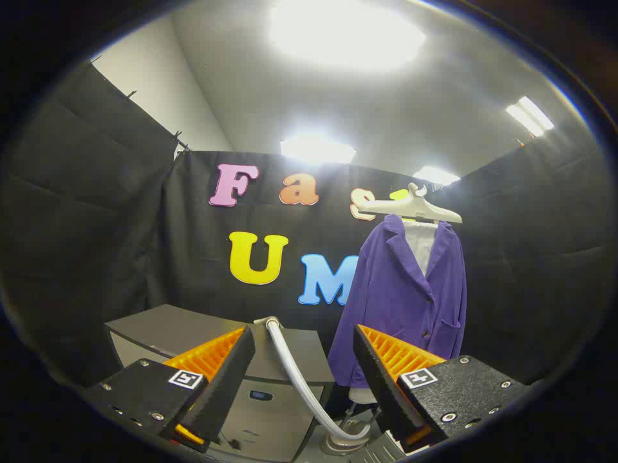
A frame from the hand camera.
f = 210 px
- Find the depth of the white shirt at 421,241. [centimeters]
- I'd estimate 58.0 centimeters.
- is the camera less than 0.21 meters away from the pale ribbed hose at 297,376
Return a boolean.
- False
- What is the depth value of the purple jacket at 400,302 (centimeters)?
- The purple jacket at 400,302 sits about 51.7 centimeters away.
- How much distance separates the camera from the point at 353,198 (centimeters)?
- The point at 353,198 sits about 124.9 centimeters away.
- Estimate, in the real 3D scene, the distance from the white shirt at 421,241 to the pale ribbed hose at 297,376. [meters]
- That's roughly 0.533 meters.
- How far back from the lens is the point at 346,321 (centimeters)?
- It's 53.8 centimeters away.
